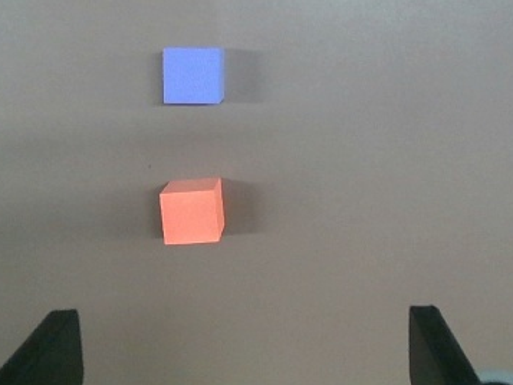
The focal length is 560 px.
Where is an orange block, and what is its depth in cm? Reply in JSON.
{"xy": [190, 201], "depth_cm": 62.6}
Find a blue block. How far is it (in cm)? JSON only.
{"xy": [194, 69], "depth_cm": 60.1}
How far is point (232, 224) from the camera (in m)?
0.69
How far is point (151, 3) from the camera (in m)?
0.65
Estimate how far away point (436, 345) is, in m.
0.13
